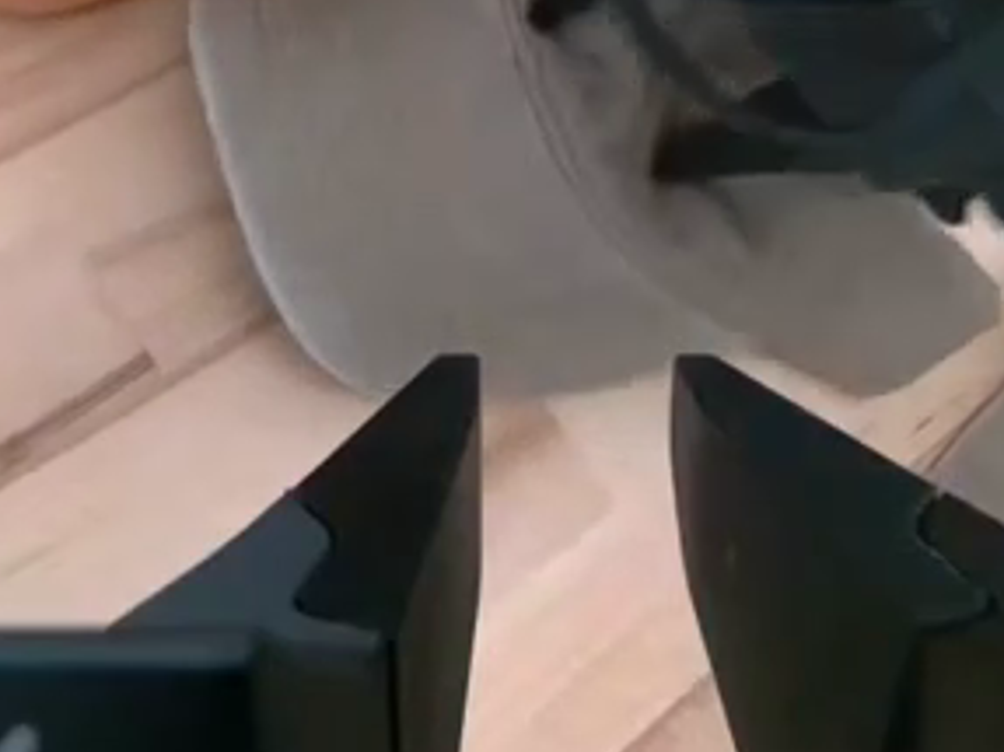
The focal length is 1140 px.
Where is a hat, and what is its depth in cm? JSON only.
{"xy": [463, 225], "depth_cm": 26.0}
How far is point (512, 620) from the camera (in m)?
0.277
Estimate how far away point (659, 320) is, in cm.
28.2
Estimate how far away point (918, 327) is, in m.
0.327
